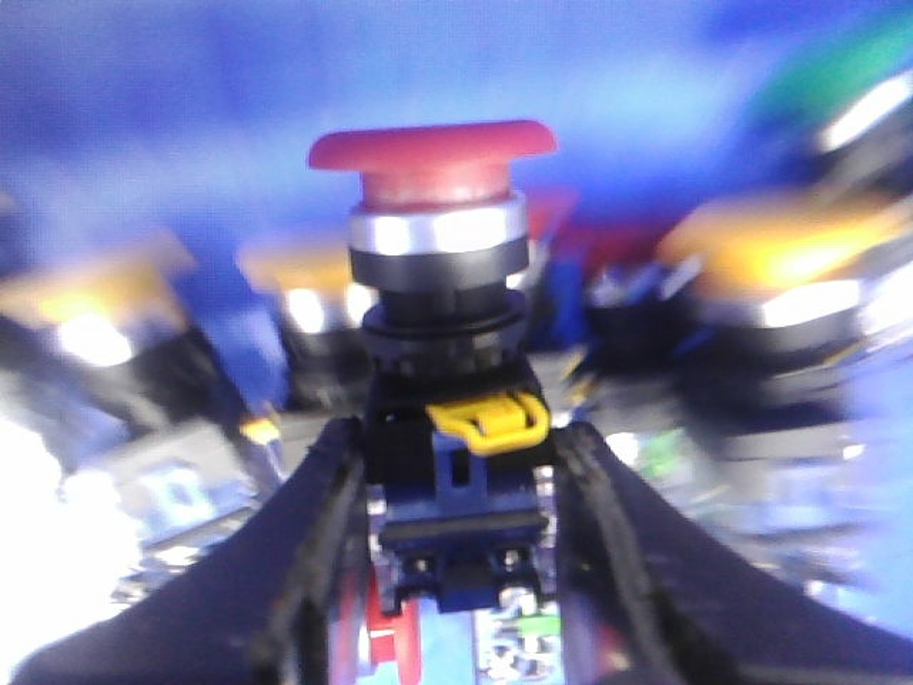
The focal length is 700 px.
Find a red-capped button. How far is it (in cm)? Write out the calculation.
Position in the image: (430, 167)
Endpoints: (430, 127), (435, 207)
Span in pixels = sqrt((435 - 430)**2 + (207 - 127)**2) = 80 px
Physical span ~ 1.1 cm
Distance from the camera = focal length * physical span / span in pixels = 700 * 1.1 / 80 = 9.6 cm
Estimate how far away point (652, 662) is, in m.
0.070
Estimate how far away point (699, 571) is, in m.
0.074
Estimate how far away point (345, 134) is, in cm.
10.3
